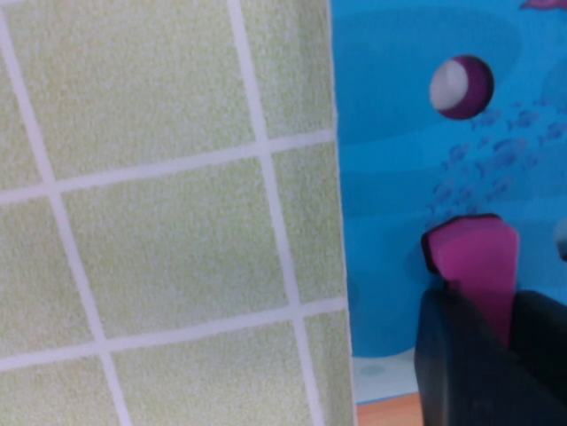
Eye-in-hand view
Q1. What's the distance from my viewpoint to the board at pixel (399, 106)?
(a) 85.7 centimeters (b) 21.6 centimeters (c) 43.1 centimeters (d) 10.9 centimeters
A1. d

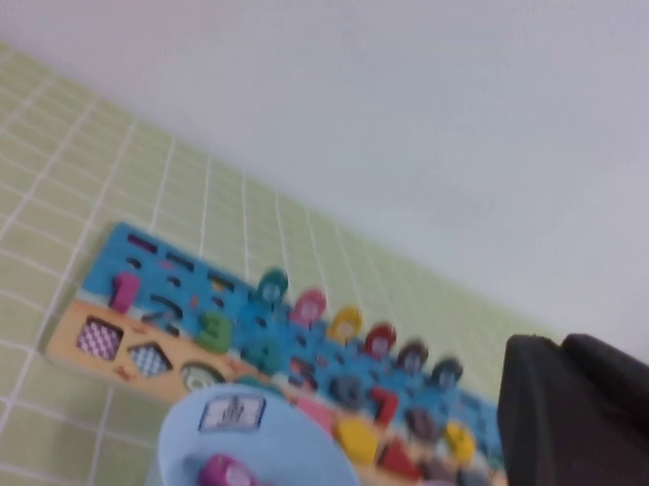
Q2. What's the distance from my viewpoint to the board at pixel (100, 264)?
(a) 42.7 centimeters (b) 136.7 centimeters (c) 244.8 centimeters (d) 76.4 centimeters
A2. a

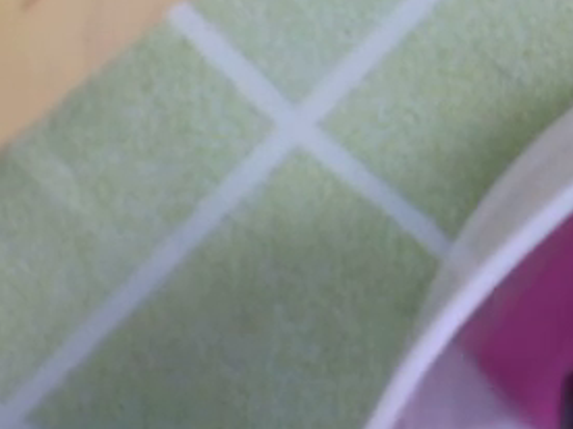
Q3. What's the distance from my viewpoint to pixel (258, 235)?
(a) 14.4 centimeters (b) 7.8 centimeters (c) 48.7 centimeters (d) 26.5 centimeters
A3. a

